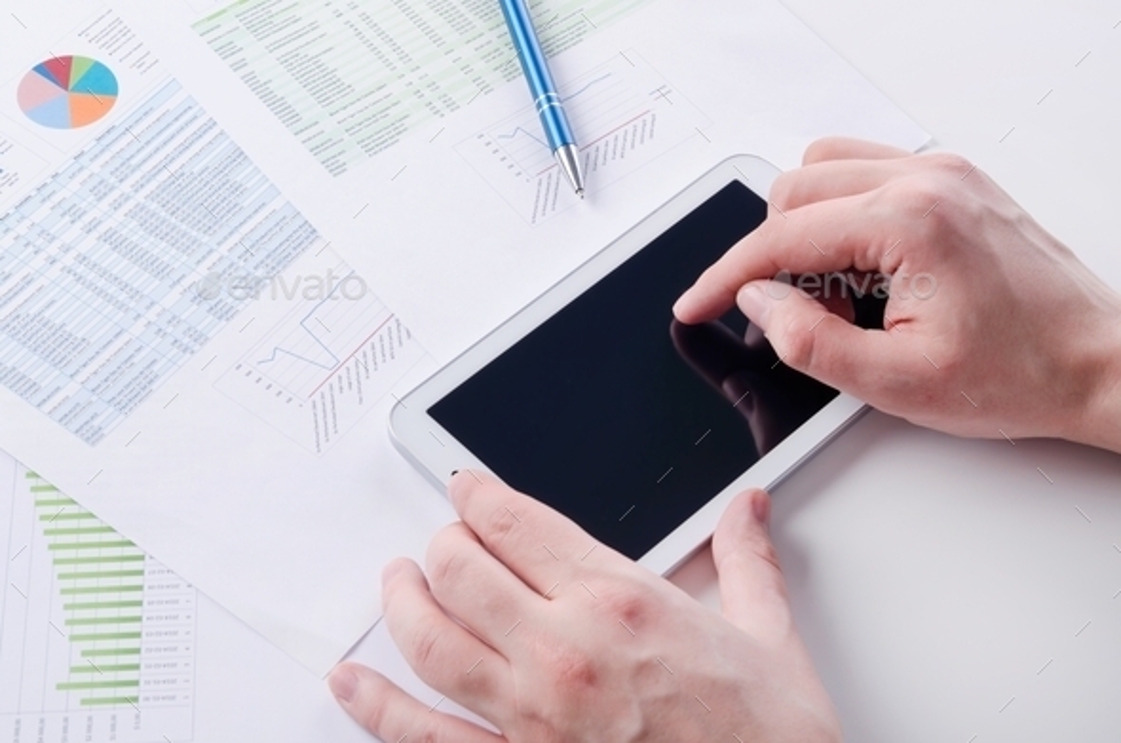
### Give me the width of the white tablet at pixel <631, 388>, please. (Unit: millimetres)
I'd say 124 mm.

### real length of the white tablet at pixel <631, 388>, in millimetres?
Maybe 195 mm.

### How much distance separates the camera from the white tablet at pixel <631, 388>, in millimetres?
Roughly 660 mm.

